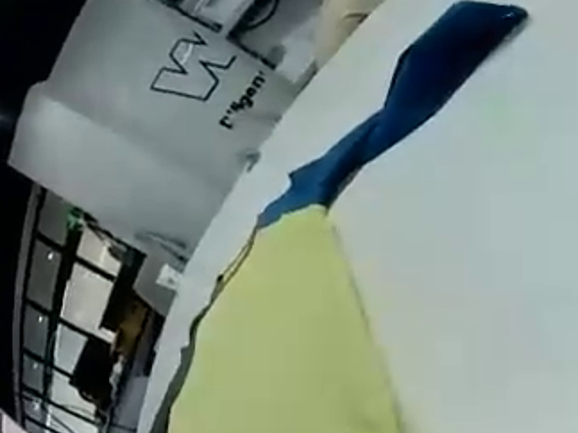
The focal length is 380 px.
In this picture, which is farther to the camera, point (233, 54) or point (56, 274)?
point (56, 274)

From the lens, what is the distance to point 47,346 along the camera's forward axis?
4034 millimetres

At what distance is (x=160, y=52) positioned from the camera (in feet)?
8.353

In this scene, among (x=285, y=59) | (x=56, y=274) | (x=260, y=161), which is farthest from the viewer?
(x=56, y=274)

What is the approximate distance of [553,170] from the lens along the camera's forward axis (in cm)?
13.3

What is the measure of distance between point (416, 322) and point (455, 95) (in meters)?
0.179

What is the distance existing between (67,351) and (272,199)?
4785mm

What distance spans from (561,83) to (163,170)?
270.0 cm

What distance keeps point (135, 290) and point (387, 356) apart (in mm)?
2640

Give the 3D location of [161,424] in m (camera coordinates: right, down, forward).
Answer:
(-0.224, 0.324, 0.530)

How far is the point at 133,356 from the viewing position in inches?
86.74

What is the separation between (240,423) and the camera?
264mm

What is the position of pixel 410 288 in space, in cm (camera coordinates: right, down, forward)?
(6.0, 3.5, 17.8)

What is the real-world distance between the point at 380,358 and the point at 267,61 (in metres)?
2.670

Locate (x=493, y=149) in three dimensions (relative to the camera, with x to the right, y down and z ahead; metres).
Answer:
(0.105, -0.040, 0.179)

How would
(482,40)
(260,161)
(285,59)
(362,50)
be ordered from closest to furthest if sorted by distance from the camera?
(482,40), (362,50), (260,161), (285,59)

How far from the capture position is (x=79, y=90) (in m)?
2.608

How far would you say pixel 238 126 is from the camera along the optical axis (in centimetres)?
279.1

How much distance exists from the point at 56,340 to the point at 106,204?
257.3 centimetres

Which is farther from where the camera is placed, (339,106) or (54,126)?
(54,126)

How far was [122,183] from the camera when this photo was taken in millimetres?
2647

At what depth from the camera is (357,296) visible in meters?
0.219
